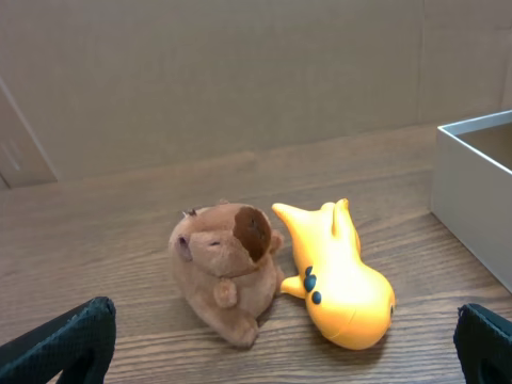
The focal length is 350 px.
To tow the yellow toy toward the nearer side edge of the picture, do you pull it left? no
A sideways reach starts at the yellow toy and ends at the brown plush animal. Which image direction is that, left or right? left
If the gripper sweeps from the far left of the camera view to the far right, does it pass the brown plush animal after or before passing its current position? before
